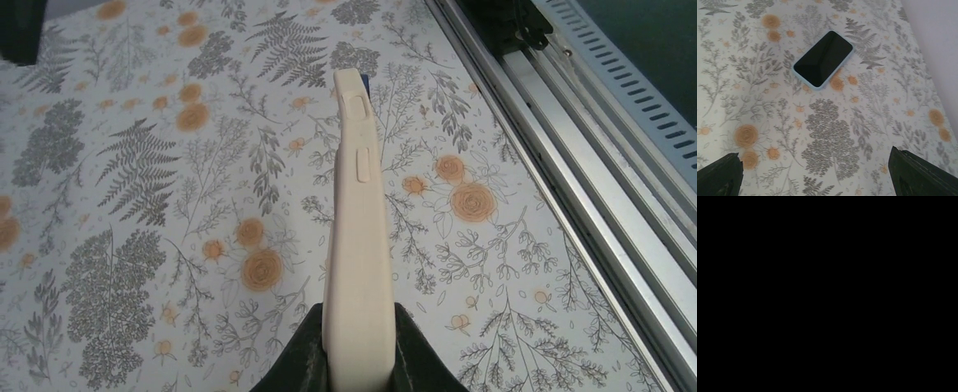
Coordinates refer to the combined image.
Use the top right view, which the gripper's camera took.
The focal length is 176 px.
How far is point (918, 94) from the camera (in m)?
0.410
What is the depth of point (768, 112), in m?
0.321
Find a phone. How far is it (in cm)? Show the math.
Location: (823, 59)
Opposite edges: (810, 48), (836, 71)
Size in pixels = sqrt((836 - 810)**2 + (71 - 48)**2) = 35 px
Actual size ~ 7.4 cm
Distance = focal length * actual size / size in pixels = 176 * 7.4 / 35 = 37.2 cm
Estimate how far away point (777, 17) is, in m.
0.406
